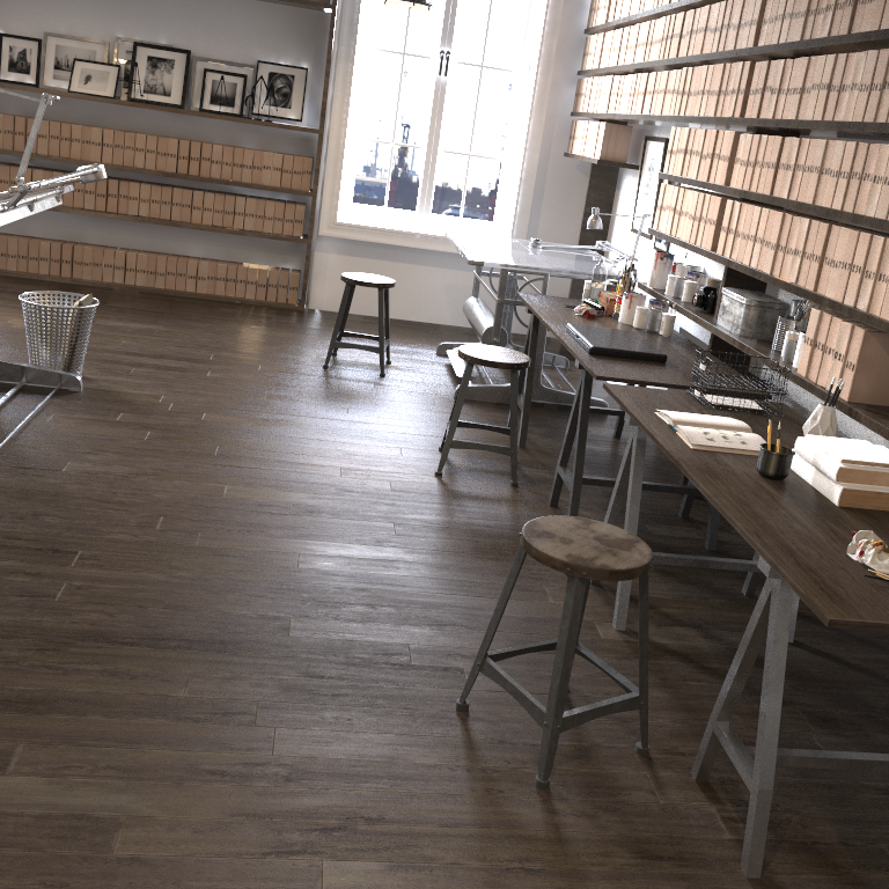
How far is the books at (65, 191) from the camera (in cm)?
697.1
